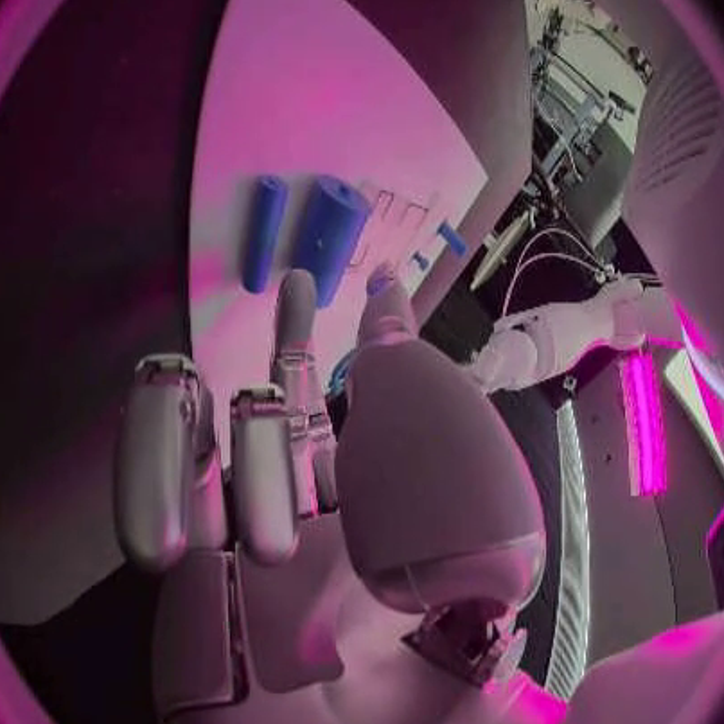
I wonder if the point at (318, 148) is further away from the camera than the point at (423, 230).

no

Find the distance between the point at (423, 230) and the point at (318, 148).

roughly 180 mm

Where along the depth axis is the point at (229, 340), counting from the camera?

roughly 150 mm

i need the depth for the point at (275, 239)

roughly 115 mm

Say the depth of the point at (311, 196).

roughly 124 mm

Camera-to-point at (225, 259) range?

roughly 108 mm

